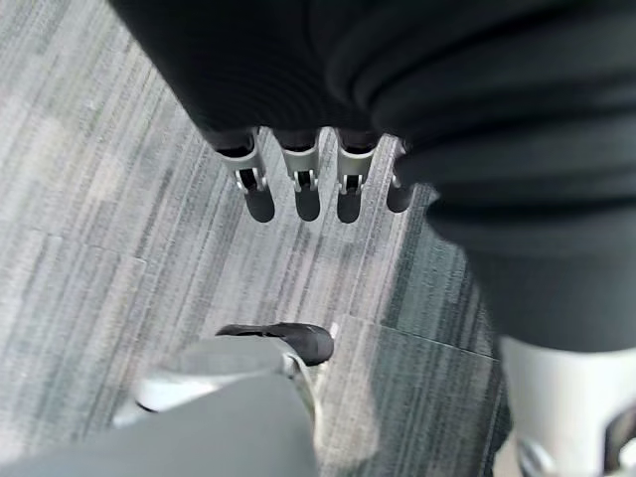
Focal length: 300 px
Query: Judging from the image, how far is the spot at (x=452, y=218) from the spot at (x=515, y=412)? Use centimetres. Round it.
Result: About 6 cm
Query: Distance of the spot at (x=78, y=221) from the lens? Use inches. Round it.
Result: About 19 in
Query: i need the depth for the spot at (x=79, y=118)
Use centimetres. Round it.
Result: About 51 cm
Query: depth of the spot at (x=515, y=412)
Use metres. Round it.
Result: About 0.08 m
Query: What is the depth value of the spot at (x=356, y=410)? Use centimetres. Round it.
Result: About 51 cm
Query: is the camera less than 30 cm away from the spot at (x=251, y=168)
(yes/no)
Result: Yes
